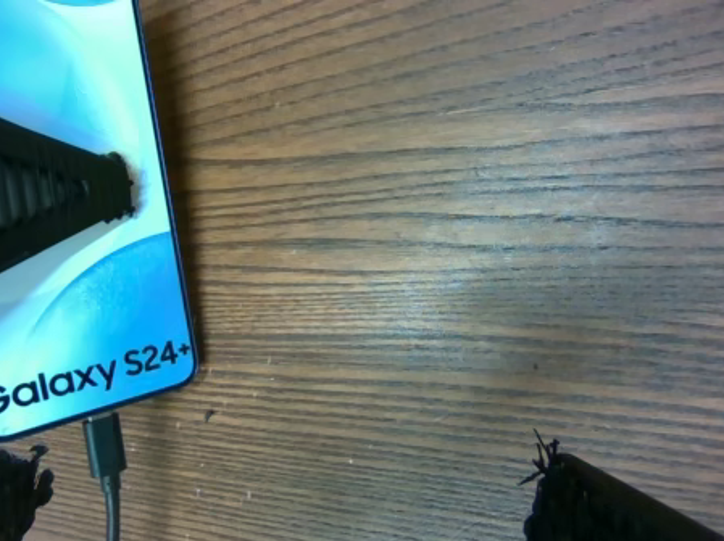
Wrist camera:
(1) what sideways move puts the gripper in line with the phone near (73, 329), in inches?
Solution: Left by 2.8in
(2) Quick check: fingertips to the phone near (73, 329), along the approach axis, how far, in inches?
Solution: 3.1in
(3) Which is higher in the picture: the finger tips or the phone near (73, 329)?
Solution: The phone near (73, 329)
